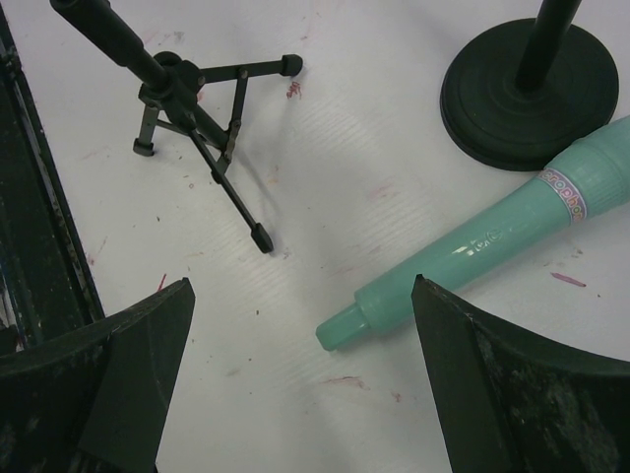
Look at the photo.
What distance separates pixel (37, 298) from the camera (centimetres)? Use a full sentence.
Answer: The range from the camera to pixel (37, 298) is 34.3 cm.
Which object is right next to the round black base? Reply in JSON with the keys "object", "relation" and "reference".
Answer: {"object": "long mint-green tapered object", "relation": "next to", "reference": "round black base"}
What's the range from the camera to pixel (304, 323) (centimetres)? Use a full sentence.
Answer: The camera sees pixel (304, 323) at a depth of 27.5 cm.
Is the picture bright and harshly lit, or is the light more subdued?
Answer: The light is soft and rather subdued, with no harsh shadows.
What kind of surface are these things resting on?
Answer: They are on a pale, whitish flat surface marked with reddish scuffs and streaks.
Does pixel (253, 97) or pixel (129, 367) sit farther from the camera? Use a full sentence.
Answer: Comparing pixel (129, 367) and pixel (253, 97), the more distant object is pixel (253, 97).
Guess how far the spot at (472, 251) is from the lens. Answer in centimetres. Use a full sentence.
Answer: From the viewpoint of this photo, the spot at (472, 251) is 22.5 cm away.
